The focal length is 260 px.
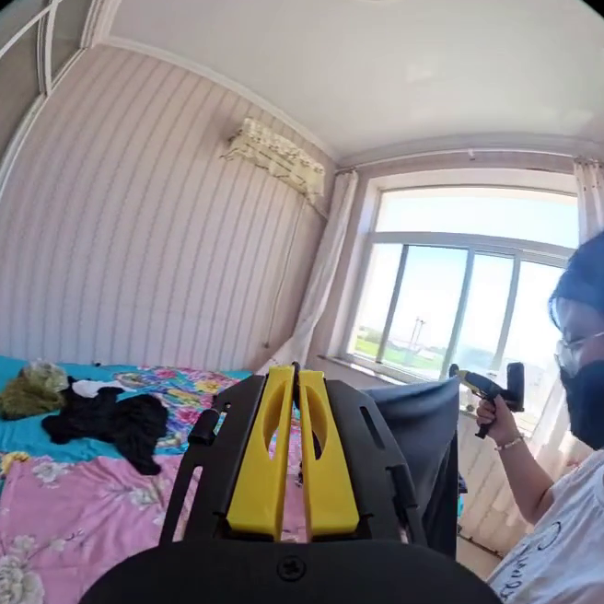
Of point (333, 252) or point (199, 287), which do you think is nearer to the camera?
point (199, 287)

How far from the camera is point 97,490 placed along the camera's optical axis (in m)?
0.485

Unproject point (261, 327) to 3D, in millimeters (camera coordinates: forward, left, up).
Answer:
(2466, 394, -234)

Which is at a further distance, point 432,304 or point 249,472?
point 432,304

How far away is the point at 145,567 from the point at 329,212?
9.936 feet

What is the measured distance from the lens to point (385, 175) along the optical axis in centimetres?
254.1

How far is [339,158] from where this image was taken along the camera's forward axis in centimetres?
288.6

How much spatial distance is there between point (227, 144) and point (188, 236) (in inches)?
34.96

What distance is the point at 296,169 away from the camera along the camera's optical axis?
7.571 feet

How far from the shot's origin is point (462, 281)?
1942 mm

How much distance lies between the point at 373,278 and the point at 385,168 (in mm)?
1206

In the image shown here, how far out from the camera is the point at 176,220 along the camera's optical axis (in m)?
1.855

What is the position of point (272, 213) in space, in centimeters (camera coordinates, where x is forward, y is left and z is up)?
(241.5, 27.6, 84.5)

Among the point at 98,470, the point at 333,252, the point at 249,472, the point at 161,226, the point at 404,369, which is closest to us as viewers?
the point at 249,472

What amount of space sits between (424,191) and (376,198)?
543 millimetres

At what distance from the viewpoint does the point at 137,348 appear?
1.741 metres

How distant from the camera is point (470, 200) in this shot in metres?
2.093

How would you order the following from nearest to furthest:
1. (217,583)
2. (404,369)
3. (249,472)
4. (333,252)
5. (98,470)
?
(217,583) < (249,472) < (98,470) < (404,369) < (333,252)

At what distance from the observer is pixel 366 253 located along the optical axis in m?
2.607

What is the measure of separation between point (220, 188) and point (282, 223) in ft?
2.238

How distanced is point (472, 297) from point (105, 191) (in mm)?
2849

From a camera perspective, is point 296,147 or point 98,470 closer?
point 98,470

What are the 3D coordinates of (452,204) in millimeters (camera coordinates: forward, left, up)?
(2219, -1414, 1003)
